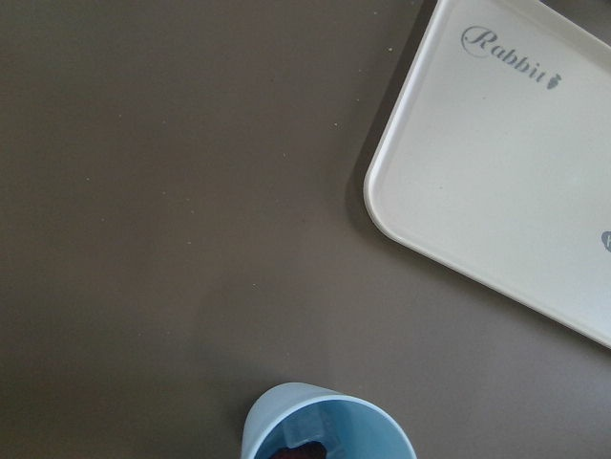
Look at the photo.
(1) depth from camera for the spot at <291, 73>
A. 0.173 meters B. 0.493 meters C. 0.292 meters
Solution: C.
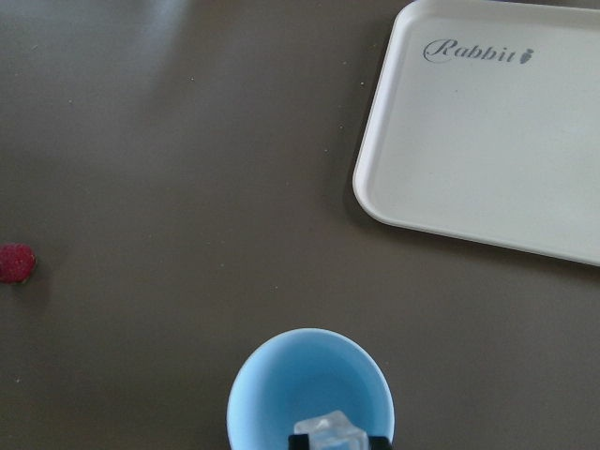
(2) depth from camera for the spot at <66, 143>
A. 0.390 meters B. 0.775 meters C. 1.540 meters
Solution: A.
